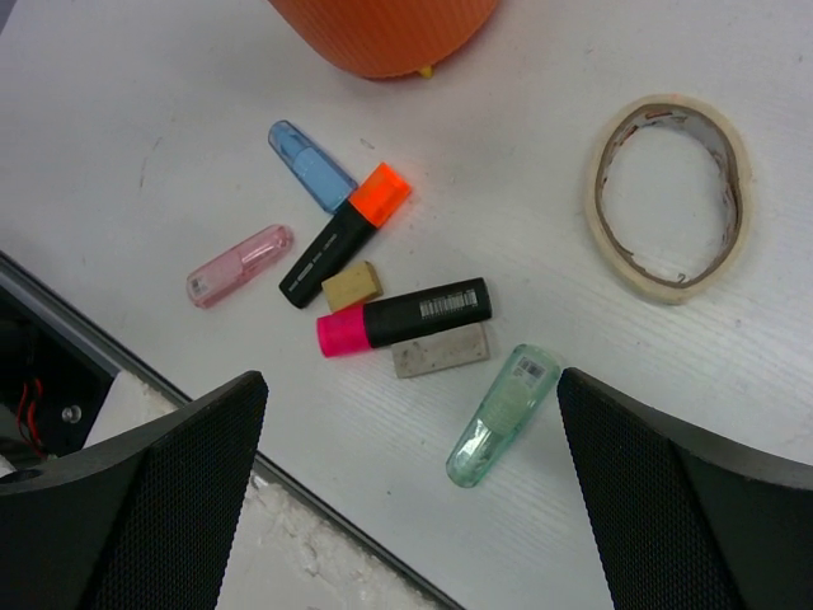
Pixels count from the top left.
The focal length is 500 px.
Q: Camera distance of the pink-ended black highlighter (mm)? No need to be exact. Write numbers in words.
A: two hundred eighty-six millimetres
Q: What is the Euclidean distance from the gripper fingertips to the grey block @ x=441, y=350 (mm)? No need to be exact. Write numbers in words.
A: one hundred thirty-three millimetres
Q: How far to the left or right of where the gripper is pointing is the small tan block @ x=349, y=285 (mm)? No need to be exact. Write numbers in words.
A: left thirty-nine millimetres
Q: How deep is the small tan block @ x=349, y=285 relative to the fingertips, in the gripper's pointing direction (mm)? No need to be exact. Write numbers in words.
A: one hundred twenty-five millimetres
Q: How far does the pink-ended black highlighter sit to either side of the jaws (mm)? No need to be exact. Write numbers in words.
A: left five millimetres
